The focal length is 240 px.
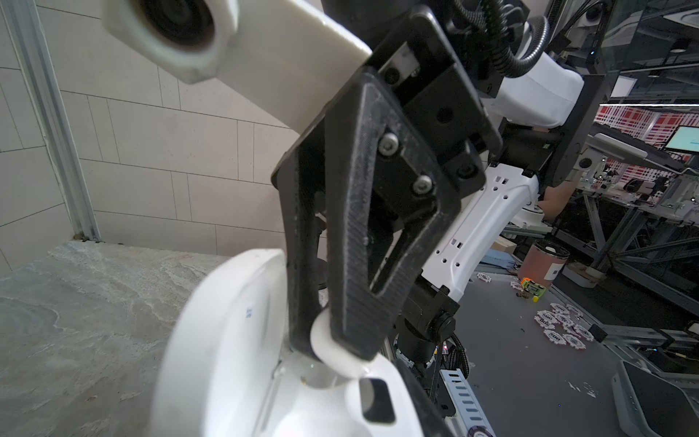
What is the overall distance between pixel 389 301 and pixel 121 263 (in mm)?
678

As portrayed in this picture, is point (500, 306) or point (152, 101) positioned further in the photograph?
point (500, 306)

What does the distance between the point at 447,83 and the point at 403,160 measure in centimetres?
3.1

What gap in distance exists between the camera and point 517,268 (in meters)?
0.81

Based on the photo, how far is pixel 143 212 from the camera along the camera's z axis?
0.64 meters

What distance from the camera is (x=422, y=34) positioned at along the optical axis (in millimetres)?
85

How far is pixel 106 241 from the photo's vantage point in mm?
659

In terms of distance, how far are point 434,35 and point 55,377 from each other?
54.4 centimetres

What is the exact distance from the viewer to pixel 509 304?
623 millimetres

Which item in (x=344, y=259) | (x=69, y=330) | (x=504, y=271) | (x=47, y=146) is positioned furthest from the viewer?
(x=504, y=271)

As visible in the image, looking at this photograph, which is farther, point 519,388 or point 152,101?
point 152,101

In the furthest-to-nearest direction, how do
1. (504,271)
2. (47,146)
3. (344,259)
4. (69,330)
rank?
(504,271) → (47,146) → (69,330) → (344,259)

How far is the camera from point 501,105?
248 mm

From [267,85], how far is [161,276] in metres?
0.56

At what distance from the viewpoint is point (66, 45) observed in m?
0.48

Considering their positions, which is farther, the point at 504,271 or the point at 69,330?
the point at 504,271

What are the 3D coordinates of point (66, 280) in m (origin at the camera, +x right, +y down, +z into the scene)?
(-0.532, 0.086, 0.477)

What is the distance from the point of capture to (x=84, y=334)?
38.9cm

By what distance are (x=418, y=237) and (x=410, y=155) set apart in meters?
0.03

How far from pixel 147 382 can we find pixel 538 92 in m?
0.59

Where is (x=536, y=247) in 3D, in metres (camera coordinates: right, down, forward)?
(0.575, 0.040, 0.701)

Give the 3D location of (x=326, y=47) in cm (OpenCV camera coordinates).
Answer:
(-0.4, -6.7, 9.5)

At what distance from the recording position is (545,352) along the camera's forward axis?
1.647 ft
